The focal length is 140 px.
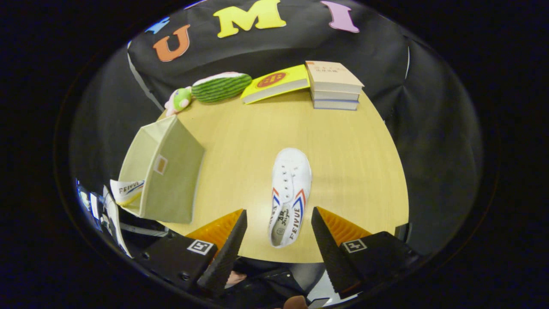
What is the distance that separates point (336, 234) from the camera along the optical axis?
85 millimetres

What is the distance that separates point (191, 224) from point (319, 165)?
1.346 feet

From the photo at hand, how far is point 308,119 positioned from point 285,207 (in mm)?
326

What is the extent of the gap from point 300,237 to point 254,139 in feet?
1.104

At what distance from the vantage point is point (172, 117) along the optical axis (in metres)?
0.266

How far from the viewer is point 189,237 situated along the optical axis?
7.2cm

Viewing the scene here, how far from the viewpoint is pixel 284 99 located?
0.505 m

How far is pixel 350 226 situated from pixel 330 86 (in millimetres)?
434

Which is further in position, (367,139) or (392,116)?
(392,116)

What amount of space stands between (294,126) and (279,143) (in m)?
0.084

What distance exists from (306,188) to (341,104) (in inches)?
14.38

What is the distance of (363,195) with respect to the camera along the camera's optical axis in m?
0.289

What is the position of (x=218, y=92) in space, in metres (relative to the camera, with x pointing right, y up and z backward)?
(-0.252, 0.307, -0.483)

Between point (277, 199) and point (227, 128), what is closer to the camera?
point (277, 199)

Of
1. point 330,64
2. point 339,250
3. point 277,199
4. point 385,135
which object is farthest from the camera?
point 330,64

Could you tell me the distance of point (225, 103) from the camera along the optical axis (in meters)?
0.539

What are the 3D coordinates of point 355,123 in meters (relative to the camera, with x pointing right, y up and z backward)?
(0.265, 0.130, -0.411)

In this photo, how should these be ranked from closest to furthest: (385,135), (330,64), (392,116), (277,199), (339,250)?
(339,250), (277,199), (385,135), (330,64), (392,116)

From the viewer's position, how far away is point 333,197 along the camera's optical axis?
30.1 cm

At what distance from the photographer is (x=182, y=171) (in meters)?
0.298

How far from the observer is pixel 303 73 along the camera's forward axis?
0.415 metres

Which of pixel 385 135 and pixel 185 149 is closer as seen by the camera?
pixel 185 149

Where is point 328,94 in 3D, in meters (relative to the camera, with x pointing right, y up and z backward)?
(0.166, 0.236, -0.394)
